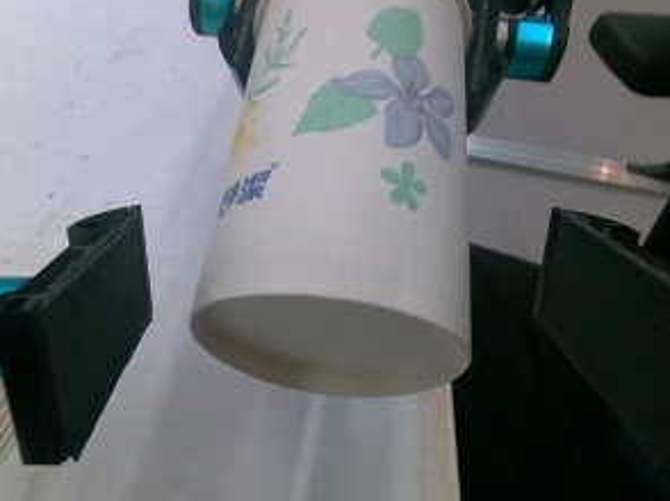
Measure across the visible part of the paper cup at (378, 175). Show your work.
Physical size ≈ 4.8 cm
Opposite edges: (229, 175), (463, 175)
Apparent size = 463 − 229 = 234 px
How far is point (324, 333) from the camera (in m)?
0.08
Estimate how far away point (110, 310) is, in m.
0.08
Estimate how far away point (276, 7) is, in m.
0.13
